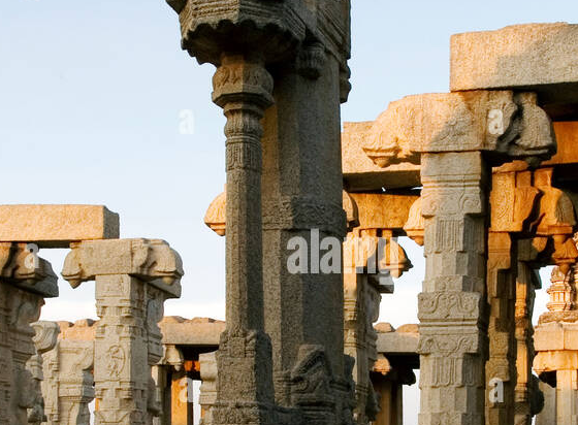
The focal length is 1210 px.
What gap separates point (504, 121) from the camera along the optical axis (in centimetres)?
1190

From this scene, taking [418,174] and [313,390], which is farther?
[418,174]

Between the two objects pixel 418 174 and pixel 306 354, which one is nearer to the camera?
pixel 306 354

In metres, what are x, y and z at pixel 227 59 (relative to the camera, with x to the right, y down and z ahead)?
(-0.31, -0.78, 6.28)

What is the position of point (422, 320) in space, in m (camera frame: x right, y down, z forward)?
(1.34, 1.08, 12.08)

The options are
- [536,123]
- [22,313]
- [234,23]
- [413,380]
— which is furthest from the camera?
[413,380]

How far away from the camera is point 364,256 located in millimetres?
16894

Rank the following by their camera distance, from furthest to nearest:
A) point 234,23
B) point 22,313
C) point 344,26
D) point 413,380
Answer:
point 413,380
point 22,313
point 344,26
point 234,23

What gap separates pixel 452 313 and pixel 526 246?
15.2ft

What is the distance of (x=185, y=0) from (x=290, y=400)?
2.12 m

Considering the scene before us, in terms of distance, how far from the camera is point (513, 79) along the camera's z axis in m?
12.0

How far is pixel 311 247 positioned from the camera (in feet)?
21.7

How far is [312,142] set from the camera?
6.78m

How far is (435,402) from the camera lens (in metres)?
11.8

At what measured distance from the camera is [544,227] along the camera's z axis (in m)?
15.6

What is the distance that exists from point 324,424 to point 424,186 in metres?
6.22

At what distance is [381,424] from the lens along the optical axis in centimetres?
2869

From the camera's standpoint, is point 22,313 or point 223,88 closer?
point 223,88

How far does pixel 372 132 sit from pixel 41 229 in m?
7.78

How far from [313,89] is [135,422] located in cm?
1218

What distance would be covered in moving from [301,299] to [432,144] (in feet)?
19.5

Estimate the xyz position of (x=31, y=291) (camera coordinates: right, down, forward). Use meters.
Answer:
(-4.18, 1.29, 19.90)

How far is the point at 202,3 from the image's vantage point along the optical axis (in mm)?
6101
